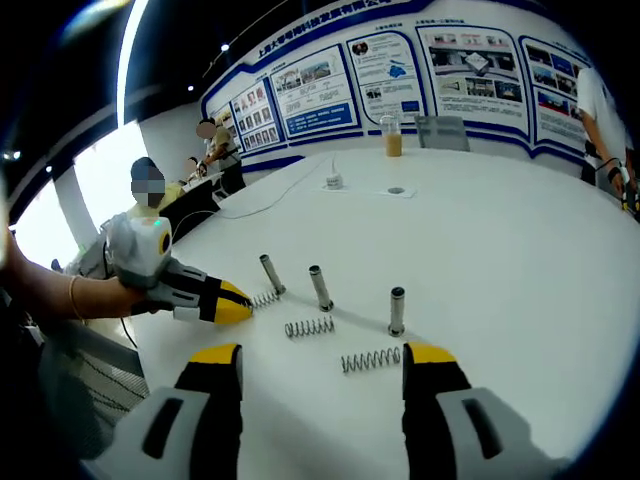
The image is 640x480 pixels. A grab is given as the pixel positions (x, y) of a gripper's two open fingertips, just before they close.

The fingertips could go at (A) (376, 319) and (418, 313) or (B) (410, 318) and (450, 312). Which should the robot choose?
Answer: A

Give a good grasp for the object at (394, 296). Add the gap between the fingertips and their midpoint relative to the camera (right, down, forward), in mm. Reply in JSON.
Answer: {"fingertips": [[369, 310], [425, 316]], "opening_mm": 52, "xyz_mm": [66, 59, 173]}

